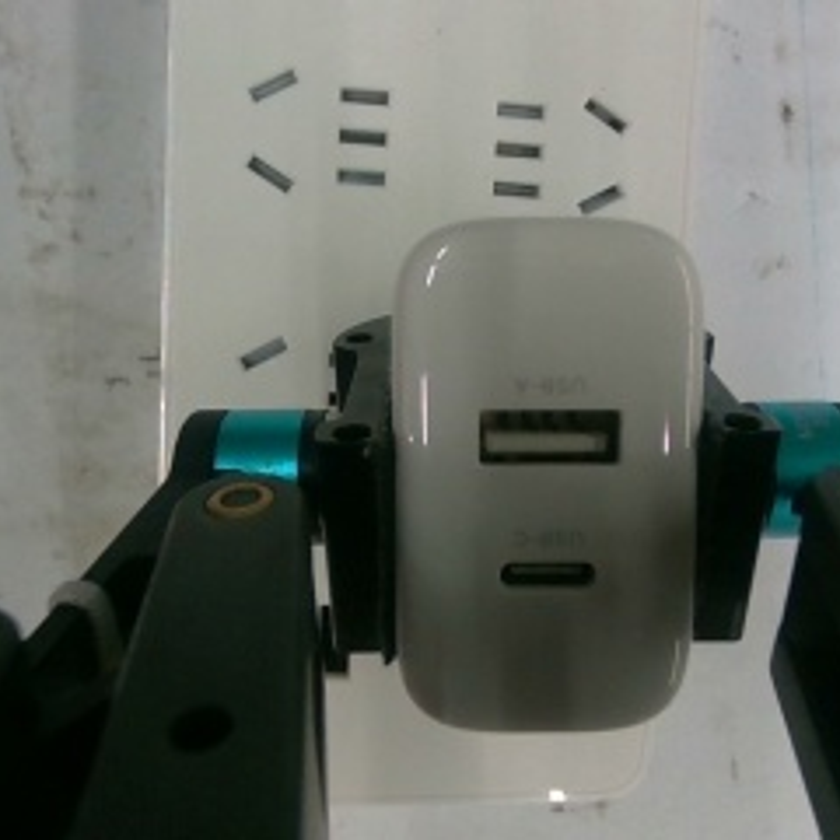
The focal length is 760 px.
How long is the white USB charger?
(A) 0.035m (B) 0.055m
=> B
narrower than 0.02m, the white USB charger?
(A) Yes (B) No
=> B
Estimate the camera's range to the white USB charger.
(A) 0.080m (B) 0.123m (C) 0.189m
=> A
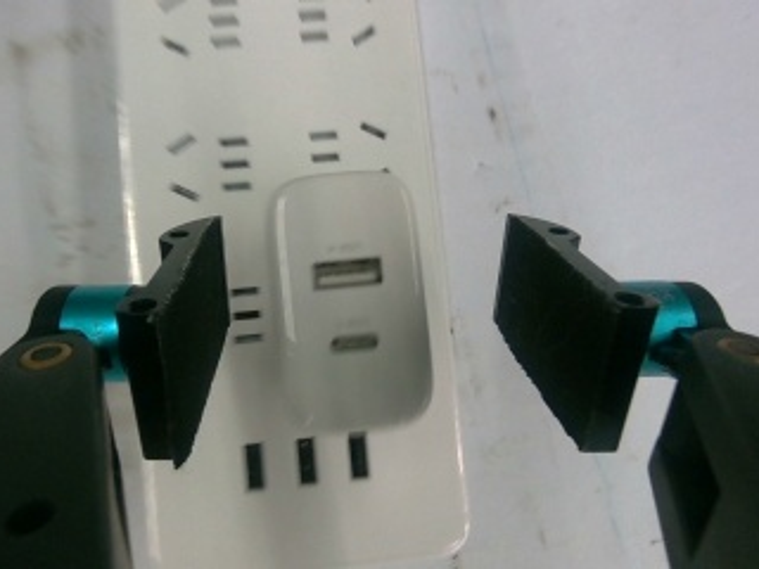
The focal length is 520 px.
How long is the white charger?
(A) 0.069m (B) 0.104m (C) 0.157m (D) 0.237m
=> A
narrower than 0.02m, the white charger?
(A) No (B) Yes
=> A
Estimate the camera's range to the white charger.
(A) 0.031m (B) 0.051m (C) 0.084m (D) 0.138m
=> D
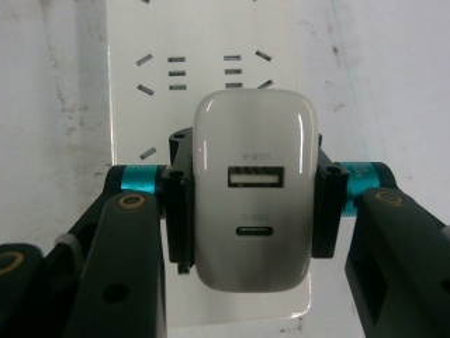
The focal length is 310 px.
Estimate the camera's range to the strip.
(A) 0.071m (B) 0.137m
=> B
